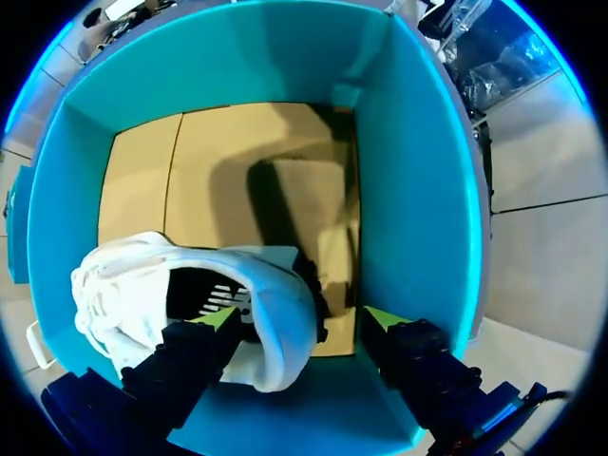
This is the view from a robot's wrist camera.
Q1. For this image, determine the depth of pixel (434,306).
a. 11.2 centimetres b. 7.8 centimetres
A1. b

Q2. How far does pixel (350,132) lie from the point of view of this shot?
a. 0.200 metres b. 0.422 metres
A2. a

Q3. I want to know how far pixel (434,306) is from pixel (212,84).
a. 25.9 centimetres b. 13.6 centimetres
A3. a

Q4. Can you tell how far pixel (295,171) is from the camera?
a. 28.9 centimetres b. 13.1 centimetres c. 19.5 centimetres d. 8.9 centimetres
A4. c

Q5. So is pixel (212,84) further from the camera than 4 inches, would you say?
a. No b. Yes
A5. b

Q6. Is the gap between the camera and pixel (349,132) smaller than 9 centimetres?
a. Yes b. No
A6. b

